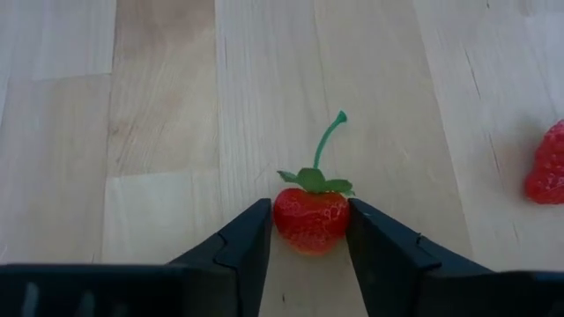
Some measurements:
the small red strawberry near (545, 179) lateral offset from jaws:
3.3 inches to the right.
